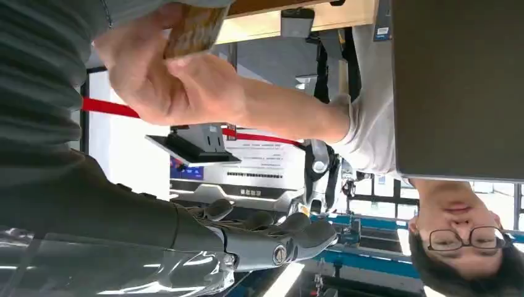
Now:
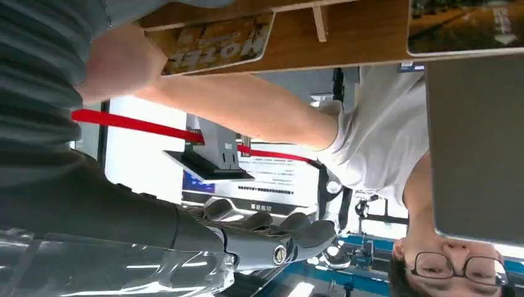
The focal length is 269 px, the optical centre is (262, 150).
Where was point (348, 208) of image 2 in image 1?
[334, 187]
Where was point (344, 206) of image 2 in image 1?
[330, 186]
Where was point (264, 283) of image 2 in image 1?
hidden
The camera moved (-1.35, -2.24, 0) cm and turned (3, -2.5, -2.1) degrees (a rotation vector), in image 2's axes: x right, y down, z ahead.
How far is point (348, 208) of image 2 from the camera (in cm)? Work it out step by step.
Same point in image 1: (334, 187)
Lens distortion: small
With the camera's turn undone = (334, 187) rotated by (-3, 2.5, 2.1) degrees = (346, 205)
Parallax in y = 205 - 208 = -3 px, too small to triangulate
Estimated depth ~ 193.2 cm
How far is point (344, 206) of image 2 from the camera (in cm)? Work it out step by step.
Same point in image 1: (330, 186)
Lens distortion: small
With the camera's turn undone = (330, 186) rotated by (-3, 2.5, 2.1) degrees = (342, 204)
Parallax in x = 342 - 344 = -2 px, too small to triangulate
Estimated depth ~ 189.2 cm
